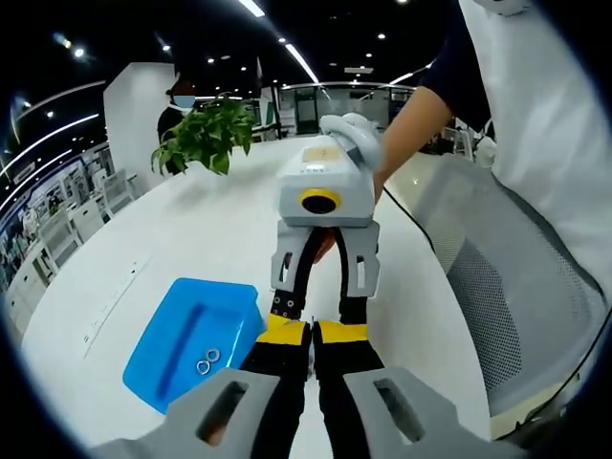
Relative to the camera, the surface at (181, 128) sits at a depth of 546 millimetres.
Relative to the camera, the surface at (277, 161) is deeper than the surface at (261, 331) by 720 millimetres.
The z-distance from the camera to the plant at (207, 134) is 521 millimetres.
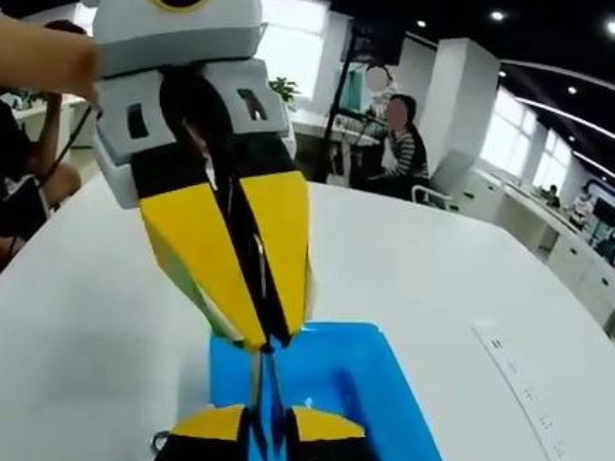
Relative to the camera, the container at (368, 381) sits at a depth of 198 millimetres.
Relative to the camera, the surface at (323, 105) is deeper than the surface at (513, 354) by 3750 millimetres.
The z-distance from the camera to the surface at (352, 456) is 66 millimetres.
